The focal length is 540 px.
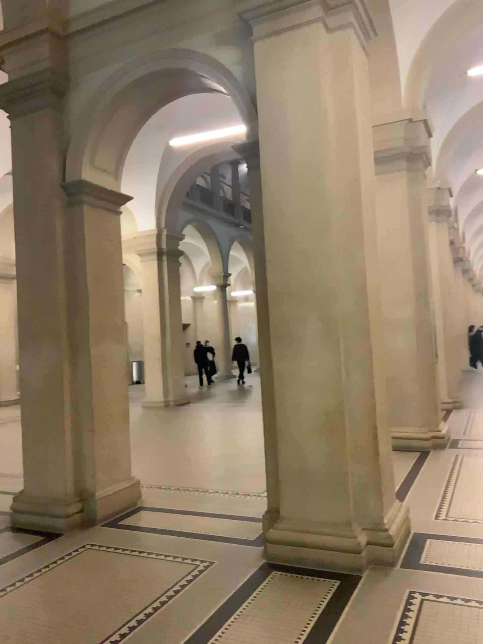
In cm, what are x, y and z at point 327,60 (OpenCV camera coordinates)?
(65, -192, 405)

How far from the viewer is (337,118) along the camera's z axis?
4.05m

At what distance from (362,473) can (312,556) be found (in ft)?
2.22

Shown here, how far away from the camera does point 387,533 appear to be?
154 inches

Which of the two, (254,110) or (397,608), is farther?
(254,110)

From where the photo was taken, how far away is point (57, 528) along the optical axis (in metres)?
4.57

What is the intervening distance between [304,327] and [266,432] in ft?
2.76

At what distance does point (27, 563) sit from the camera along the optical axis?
3.96 metres

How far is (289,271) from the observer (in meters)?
4.01

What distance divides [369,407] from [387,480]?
56cm

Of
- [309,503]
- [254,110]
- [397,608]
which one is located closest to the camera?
[397,608]

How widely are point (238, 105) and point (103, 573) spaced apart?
3706 millimetres

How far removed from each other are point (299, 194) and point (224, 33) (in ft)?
5.40

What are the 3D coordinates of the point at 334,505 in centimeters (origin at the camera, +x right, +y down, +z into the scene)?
(67, 136, 382)

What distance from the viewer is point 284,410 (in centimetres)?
399

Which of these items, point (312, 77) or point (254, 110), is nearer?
point (312, 77)

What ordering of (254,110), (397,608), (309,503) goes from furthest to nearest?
1. (254,110)
2. (309,503)
3. (397,608)

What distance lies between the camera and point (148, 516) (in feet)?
16.0

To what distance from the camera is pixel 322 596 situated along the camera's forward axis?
3.33 meters

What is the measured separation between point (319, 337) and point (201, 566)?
1834 millimetres

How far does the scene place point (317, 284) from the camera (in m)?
3.89

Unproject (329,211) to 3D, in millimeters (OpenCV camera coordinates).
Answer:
(648, -753, 3900)
